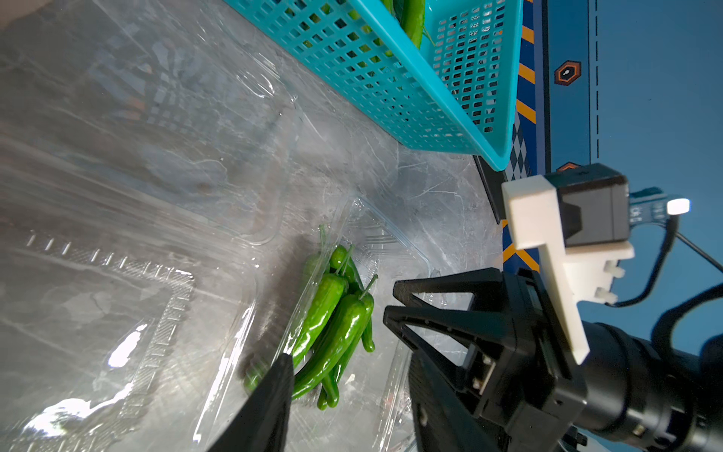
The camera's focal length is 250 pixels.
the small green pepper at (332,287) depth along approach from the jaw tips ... 9.9 cm.
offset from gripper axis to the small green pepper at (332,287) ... Left 1.8 cm and down 4.9 cm.
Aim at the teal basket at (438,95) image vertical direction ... Up.
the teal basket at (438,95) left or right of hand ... Right.
